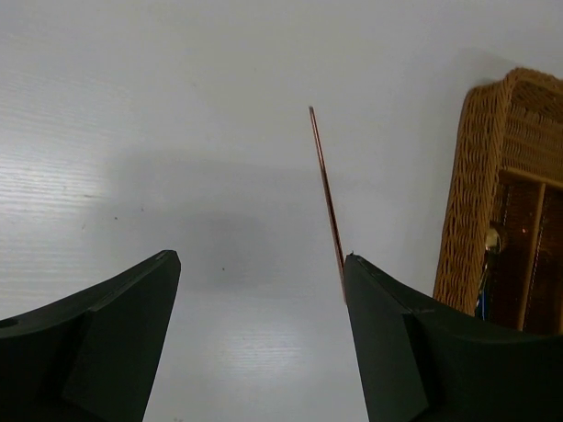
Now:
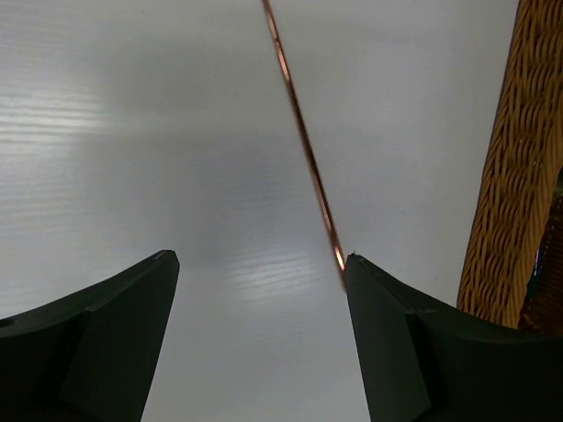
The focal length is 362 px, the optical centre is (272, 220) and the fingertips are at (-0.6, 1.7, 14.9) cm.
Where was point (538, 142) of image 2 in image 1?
[474, 212]
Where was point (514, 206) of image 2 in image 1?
[463, 255]
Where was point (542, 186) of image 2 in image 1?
[477, 238]
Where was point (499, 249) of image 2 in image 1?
[454, 287]
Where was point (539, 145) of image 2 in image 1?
[474, 214]
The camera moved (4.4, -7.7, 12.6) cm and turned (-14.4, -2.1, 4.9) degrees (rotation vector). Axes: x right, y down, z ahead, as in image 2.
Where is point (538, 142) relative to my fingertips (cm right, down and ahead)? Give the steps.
Match in image 1: (474, 212)
Lens distortion: small
Corrected for the turn = (474, 212) rotated by (14.4, 2.1, -4.9) degrees = (496, 98)
Shift in y = 98 - 142 = -44 px
Pixels from centre = 98 - 220 = -122 px
Depth = (focal length * move down - pixels from centre * move ahead) / shift = (362 * (-7.7) - (-122) * 12.6) / (-44) = (-2787.4 - (-1537.2)) / (-44) = -1250.2 / (-44) = 28.4 cm
Right of the camera: about 21.2 cm
Down from the camera: about -6.2 cm
From the fingertips = (right, down, depth) - fingertips = (21.2, -6.2, 28.4) - (-0.6, 1.7, 14.9) = (21.8, -7.9, 13.5) cm
If I closed now, would that point be between the fingertips? no
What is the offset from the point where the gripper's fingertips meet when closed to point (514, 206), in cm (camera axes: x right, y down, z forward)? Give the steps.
Match in image 1: (463, 255)
Lens distortion: small
Corrected for the turn = (463, 255) rotated by (14.4, 2.1, -4.9) degrees = (481, 146)
Shift in y = 146 - 206 = -60 px
Pixels from centre = 146 - 220 = -74 px
Depth = (focal length * move down - pixels from centre * move ahead) / shift = (362 * (-7.7) - (-74) * 12.6) / (-60) = (-2787.4 - (-932.4)) / (-60) = -1855 / (-60) = 30.9 cm
Right of the camera: about 20.9 cm
Down from the camera: about -1.2 cm
From the fingertips = (right, down, depth) - fingertips = (20.9, -1.2, 30.9) - (-0.6, 1.7, 14.9) = (21.5, -2.9, 16.0) cm
If I closed now, would that point be between the fingertips? no
